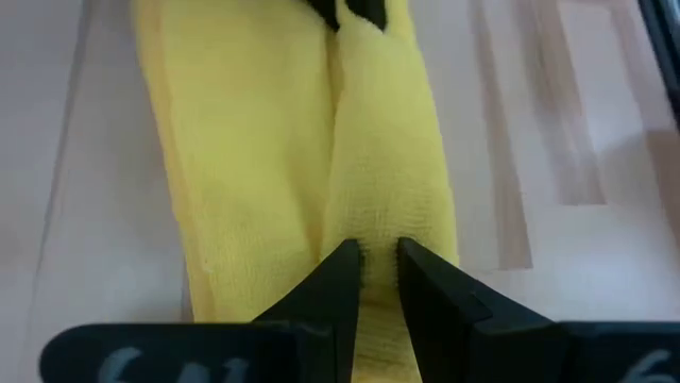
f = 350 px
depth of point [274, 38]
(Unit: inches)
Looks like 5.3 in.
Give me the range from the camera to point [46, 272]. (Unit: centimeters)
Point [46, 272] sits about 10.8 cm away.
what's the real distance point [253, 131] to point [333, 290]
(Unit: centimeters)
It comes to 7.6 cm.
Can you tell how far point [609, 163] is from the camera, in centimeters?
Around 16.1 cm.
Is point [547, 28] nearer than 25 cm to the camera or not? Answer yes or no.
Yes.
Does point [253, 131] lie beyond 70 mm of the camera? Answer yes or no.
Yes.
